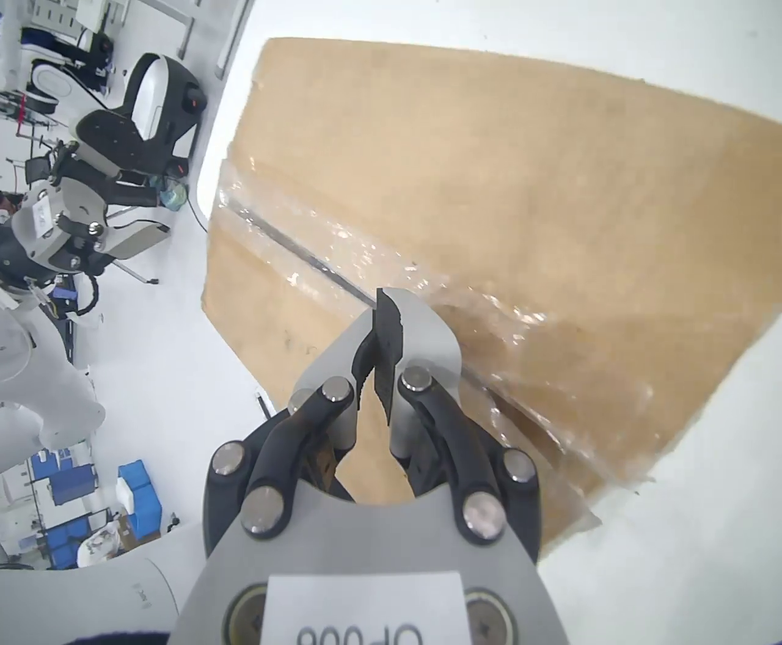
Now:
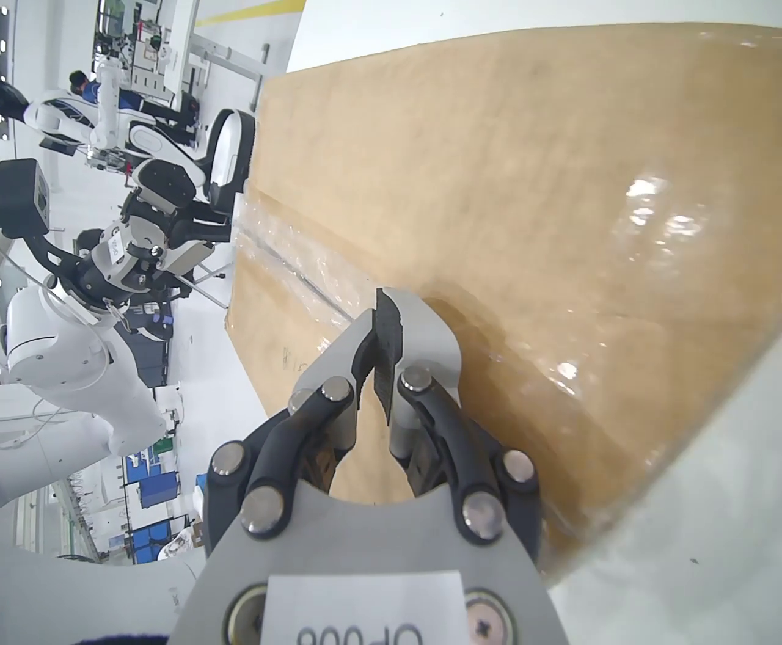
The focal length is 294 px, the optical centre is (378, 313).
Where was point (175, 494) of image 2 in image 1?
[92, 488]
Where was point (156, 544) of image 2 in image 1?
[76, 541]
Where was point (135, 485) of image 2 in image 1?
[45, 481]
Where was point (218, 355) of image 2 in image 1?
[137, 336]
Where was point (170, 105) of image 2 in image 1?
[78, 44]
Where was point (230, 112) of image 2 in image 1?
[154, 57]
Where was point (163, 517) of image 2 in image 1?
[80, 513]
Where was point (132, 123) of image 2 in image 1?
[35, 62]
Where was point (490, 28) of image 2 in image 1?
[491, 28]
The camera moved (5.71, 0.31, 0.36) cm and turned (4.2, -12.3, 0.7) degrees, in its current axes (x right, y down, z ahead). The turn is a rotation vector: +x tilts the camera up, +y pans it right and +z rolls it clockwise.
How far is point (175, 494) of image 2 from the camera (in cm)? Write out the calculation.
Match in image 1: (92, 488)
Lens distortion: too large to triangulate
Depth by eye ≈ 437.0 cm
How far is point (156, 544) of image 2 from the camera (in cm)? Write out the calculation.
Match in image 1: (76, 541)
Lens distortion: too large to triangulate
Depth by eye ≈ 379.2 cm
